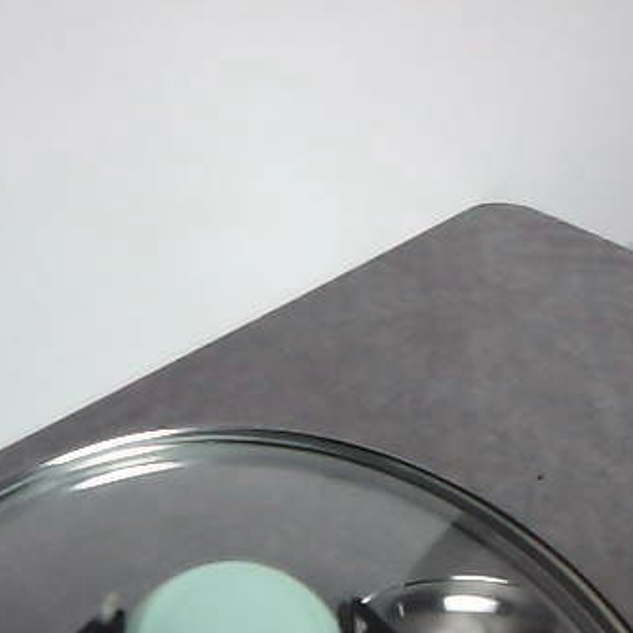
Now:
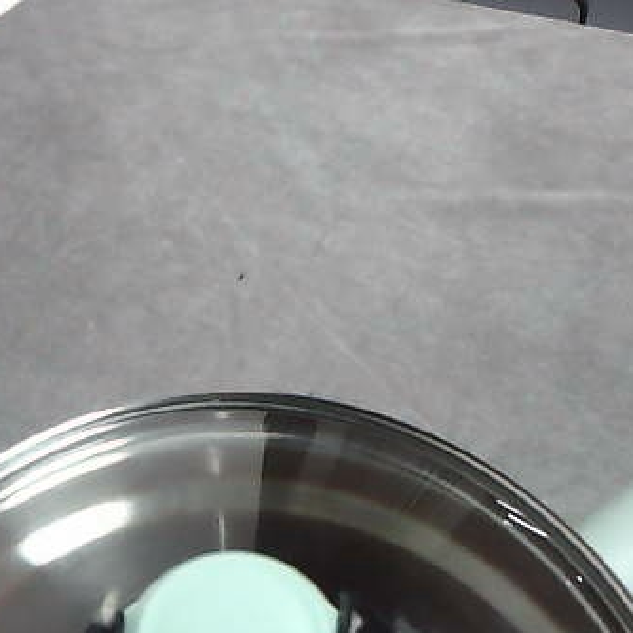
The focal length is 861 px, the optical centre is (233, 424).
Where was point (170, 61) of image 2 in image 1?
[525, 303]
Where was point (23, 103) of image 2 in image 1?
[413, 310]
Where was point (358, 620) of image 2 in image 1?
on the gripper
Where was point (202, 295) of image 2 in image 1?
[508, 482]
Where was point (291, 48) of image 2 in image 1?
[622, 315]
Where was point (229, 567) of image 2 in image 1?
moved
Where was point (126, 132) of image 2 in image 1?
[481, 349]
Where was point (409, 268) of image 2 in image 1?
out of view
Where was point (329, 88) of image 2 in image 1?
out of view
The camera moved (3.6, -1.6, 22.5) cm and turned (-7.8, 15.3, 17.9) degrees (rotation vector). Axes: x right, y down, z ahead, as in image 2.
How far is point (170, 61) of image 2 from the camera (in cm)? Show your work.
Match in image 1: (525, 303)
Lens distortion: small
Corrected for the turn = (525, 303) rotated by (7.8, -15.3, -17.9) degrees = (226, 141)
Disparity in y = 141 - 61 = 80 px
Pixels from centre = 141 - 424 = -283 px
Depth = (focal length * move down - pixels from centre * move ahead) / disparity = (861 * (-1.6) - (-283) * 22.5) / 80 = (-1377.6 - (-6367.5)) / 80 = 4989.9 / 80 = 62.4 cm
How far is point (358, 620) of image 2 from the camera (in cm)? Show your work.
Match in image 1: it moves with the camera, so can't triangulate
Estimated depth ≈ 11.2 cm
